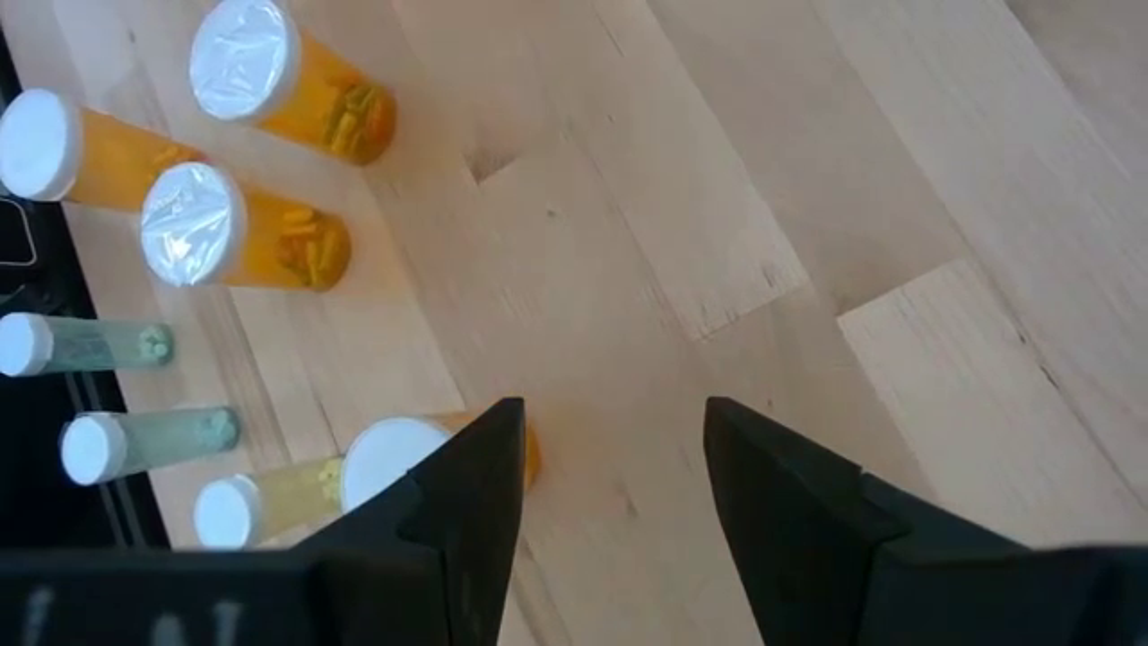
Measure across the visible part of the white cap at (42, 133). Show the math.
Physical size ≈ 4.5 cm
Edges: (42, 90), (42, 200)
Apparent size = 200 - 90 = 110 px
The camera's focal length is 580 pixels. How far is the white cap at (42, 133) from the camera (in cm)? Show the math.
Distance = focal length × physical size / apparent size = 580 × 4.5 / 110 = 23.7 cm
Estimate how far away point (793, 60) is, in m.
0.20
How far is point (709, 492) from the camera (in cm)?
20.9
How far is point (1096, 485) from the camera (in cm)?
17.3
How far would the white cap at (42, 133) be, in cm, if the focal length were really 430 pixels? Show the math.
Distance = focal length × physical size / apparent size = 430 × 4.5 / 110 = 17.6 cm
